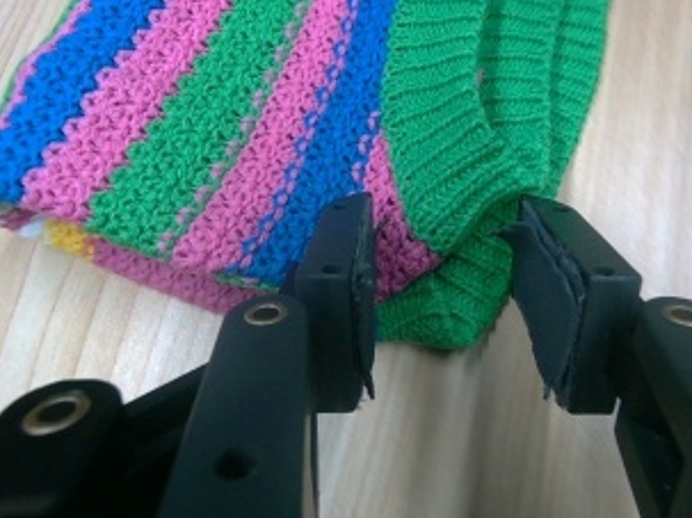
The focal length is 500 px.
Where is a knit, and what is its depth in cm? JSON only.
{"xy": [229, 96], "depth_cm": 12.0}
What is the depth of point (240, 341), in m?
0.067
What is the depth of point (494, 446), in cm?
10.1
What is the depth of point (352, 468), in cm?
10.1
